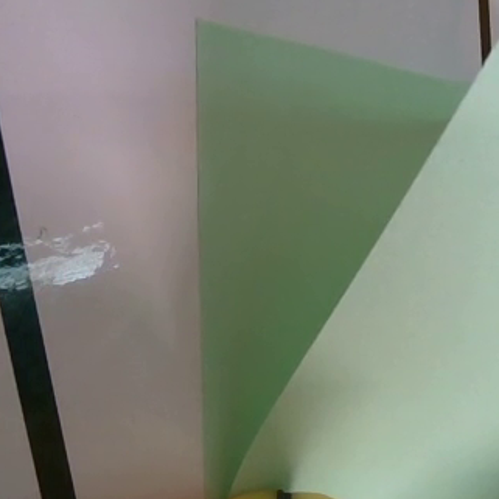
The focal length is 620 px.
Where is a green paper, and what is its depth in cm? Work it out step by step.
Position in the image: (317, 139)
Endpoints: (229, 487), (333, 53)
Apparent span = √((333 - 229)² + (487 - 53)²) = 446 px
Physical span ≈ 6.9 cm
Distance = focal length × physical span / apparent span = 620 × 6.9 / 446 = 9.6 cm
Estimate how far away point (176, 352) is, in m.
0.083
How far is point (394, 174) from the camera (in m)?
0.109
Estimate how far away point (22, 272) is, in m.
0.069
